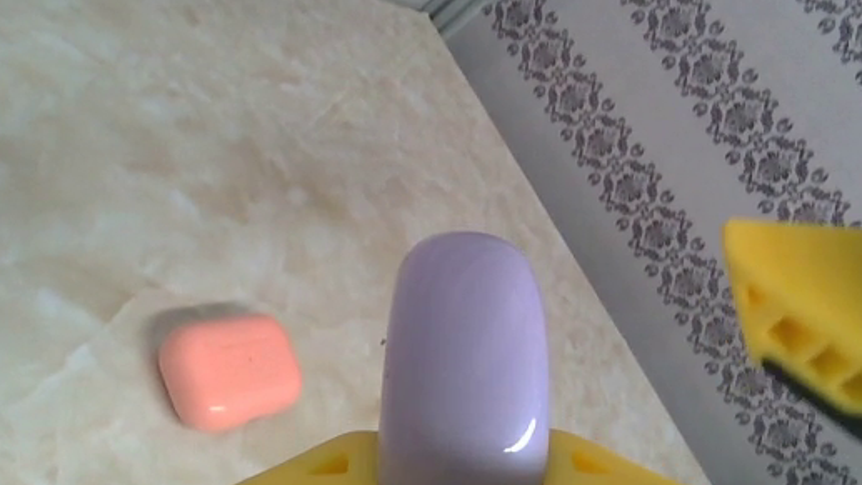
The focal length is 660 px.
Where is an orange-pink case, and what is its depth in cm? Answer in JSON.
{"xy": [229, 367], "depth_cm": 25.9}
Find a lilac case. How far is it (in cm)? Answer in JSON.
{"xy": [462, 402], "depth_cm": 7.0}
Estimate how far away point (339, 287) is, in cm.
37.0
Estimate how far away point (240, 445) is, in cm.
26.8
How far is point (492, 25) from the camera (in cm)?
77.3
